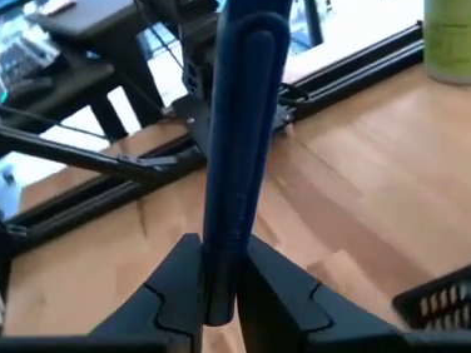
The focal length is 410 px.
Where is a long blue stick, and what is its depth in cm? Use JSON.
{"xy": [238, 140], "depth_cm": 7.2}
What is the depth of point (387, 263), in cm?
34.4
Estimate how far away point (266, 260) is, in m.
0.09
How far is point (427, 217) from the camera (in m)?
0.36
